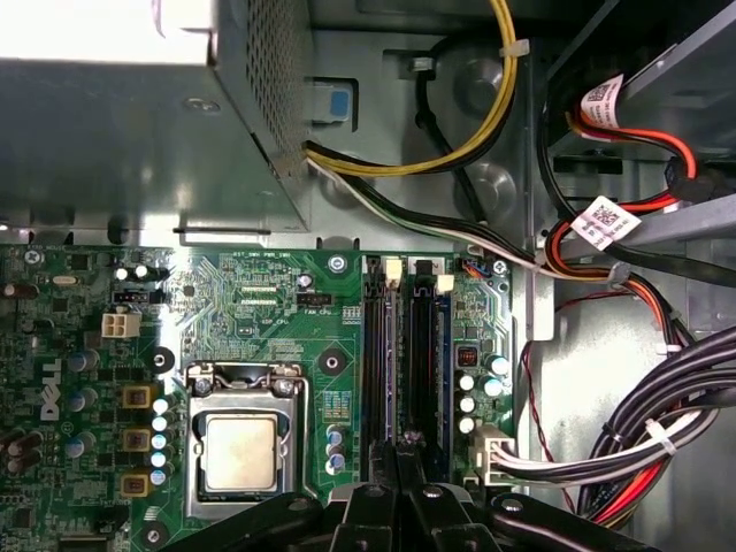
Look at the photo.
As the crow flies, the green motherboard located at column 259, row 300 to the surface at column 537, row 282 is 128 mm.
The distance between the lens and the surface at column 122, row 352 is 198 mm.
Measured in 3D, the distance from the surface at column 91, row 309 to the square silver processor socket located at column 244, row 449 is 91 mm.
